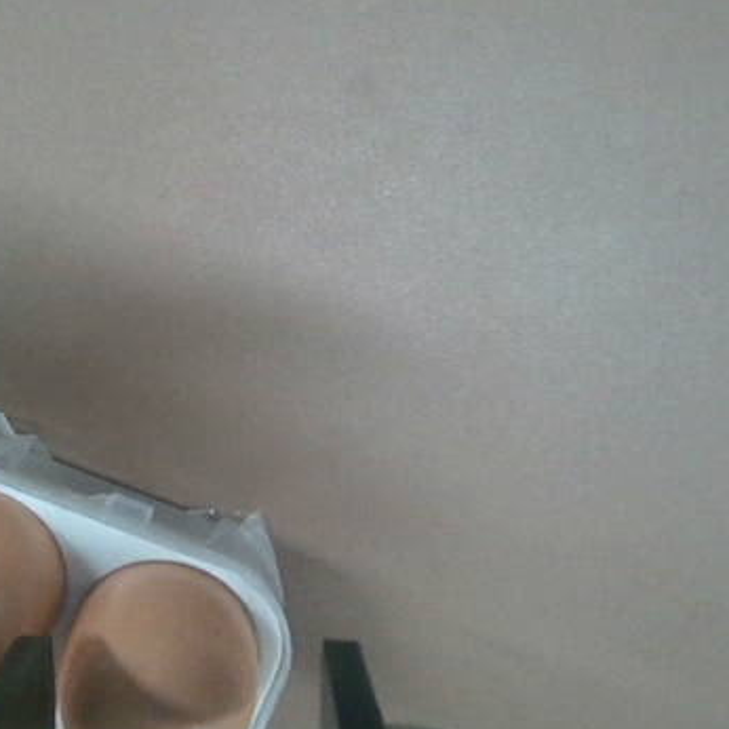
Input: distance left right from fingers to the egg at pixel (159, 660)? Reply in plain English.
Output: 0.6 cm to the left, approximately.
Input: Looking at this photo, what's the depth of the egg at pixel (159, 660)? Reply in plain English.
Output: The egg at pixel (159, 660) sits about 15.7 cm away.
